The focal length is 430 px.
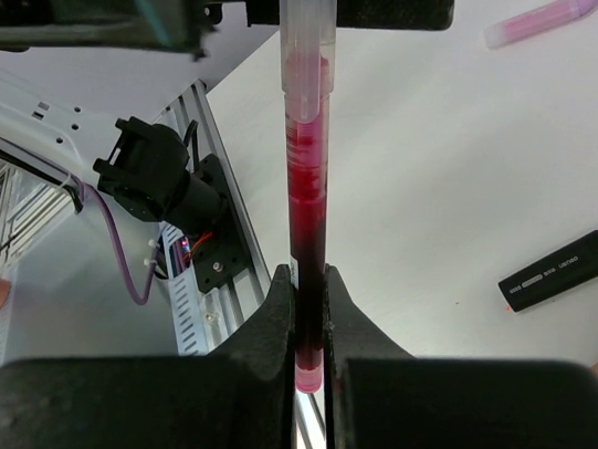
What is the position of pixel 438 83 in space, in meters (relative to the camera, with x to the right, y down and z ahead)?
(0.140, -0.142, 0.425)

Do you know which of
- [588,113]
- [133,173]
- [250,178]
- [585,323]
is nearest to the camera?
[585,323]

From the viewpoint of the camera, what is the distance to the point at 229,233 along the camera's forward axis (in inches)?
19.27

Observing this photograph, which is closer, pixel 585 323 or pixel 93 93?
pixel 585 323

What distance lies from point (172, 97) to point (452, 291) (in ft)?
1.975

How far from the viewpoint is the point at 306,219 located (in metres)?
0.103

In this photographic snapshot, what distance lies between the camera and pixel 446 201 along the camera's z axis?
1.188 feet

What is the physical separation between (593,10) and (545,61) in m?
0.060

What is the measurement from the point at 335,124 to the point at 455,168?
0.163m

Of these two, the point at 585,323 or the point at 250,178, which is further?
the point at 250,178

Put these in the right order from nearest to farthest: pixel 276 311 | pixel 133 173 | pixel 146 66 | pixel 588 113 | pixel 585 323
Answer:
pixel 276 311
pixel 585 323
pixel 588 113
pixel 133 173
pixel 146 66

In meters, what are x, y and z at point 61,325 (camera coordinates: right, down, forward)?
(-0.337, 0.143, 0.625)

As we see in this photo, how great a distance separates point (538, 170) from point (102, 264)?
57.3cm

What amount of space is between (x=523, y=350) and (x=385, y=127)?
251 mm

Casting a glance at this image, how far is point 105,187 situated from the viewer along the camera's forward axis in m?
0.425

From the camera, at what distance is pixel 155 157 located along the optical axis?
0.430 meters

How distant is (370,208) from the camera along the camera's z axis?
1.331 feet

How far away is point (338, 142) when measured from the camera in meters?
0.470

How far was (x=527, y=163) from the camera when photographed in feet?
1.096

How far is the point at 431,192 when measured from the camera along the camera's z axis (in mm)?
374

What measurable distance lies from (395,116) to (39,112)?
0.334m

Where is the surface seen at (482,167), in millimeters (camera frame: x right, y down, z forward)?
(155, -48, 356)

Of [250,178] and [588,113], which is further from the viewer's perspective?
[250,178]
